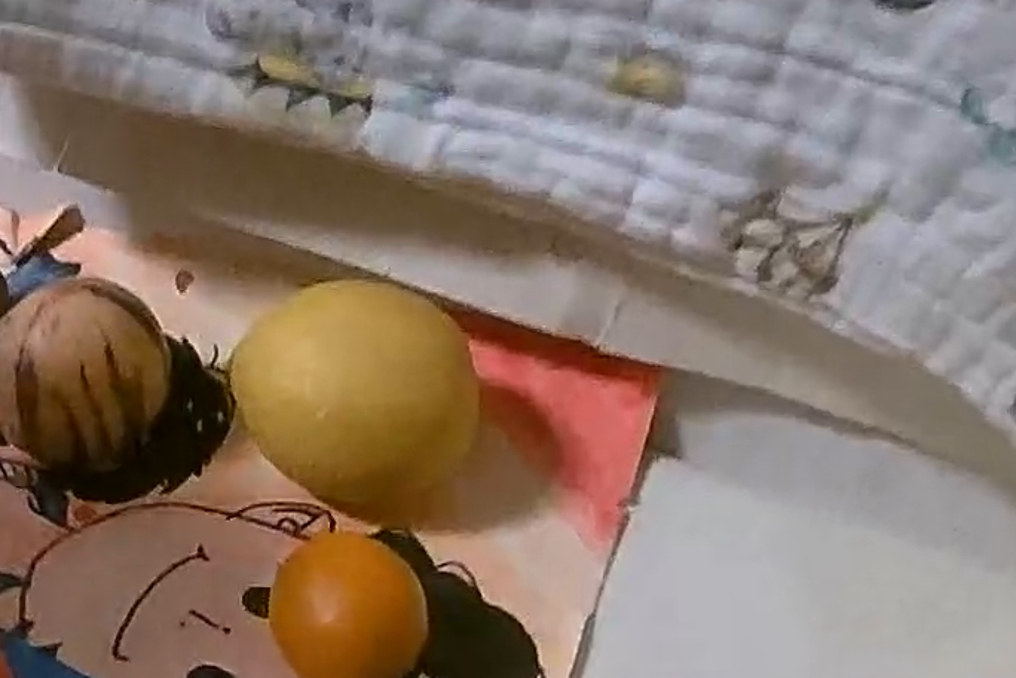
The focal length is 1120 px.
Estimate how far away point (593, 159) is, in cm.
25.6
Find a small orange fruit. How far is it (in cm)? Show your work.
Location: (346, 601)
Opposite edges: (281, 566), (413, 667)
Apparent size = √((413 - 281)² + (667 - 566)²) = 166 px
Actual size ≈ 3.5 cm
Depth = focal length · actual size / apparent size = 1120 · 3.5 / 166 = 23.6 cm
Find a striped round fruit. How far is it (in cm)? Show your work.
Location: (75, 373)
Opposite edges: (77, 278), (77, 470)
Apparent size = 470 - 278 = 192 px
Actual size ≈ 4.9 cm
Depth = focal length · actual size / apparent size = 1120 · 4.9 / 192 = 28.6 cm
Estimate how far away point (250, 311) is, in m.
0.340
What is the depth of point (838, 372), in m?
0.277
